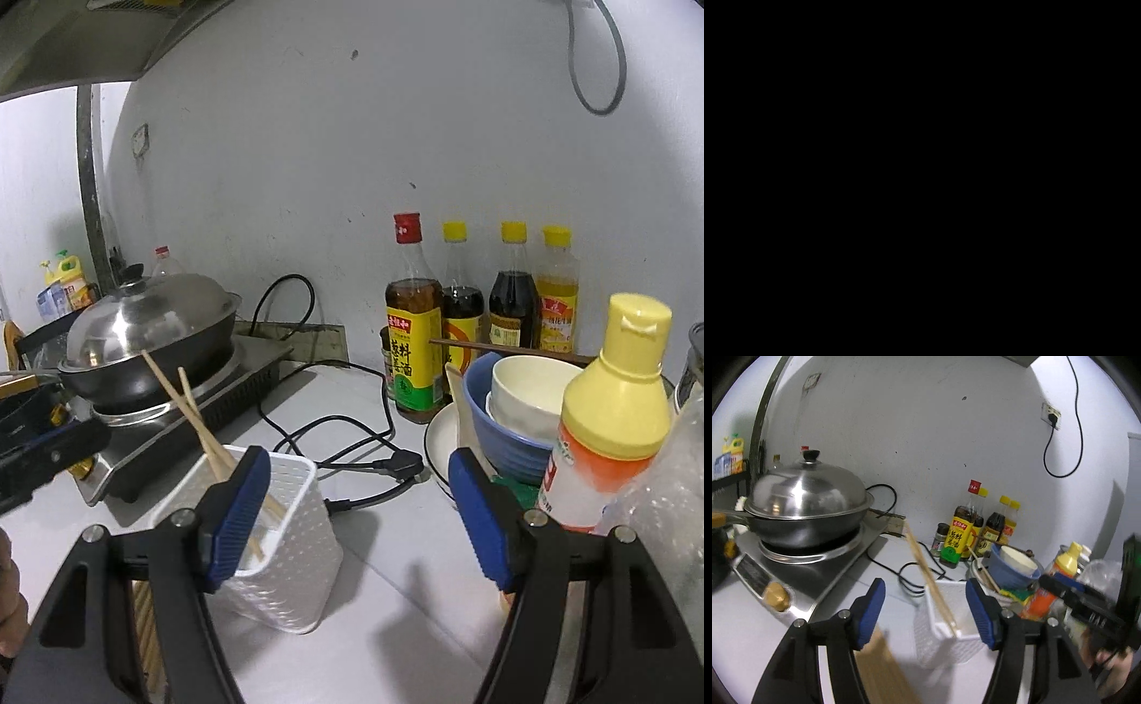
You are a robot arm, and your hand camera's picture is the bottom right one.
### Compared with the induction cooker at column 814, row 570, is the surface at column 946, row 425 closer to the camera?
(A) Yes (B) No
(B)

### distance from camera to the surface at column 853, row 619?
(A) 123 millimetres (B) 73 millimetres
(B)

### Checking: how far is the induction cooker at column 814, row 570 from the surface at column 945, row 463?
(A) 2168 millimetres (B) 466 millimetres (C) 1299 millimetres (D) 778 millimetres
(B)

### What's the distance from my viewpoint to the surface at column 1045, row 460?
(A) 425 millimetres (B) 262 millimetres (C) 689 millimetres (D) 162 millimetres
(A)

### The surface at column 967, row 628 — depth?
(A) 167 millimetres (B) 264 millimetres (C) 105 millimetres
(B)

### What's the depth to the surface at column 1011, row 459?
(A) 450 millimetres (B) 223 millimetres
(A)

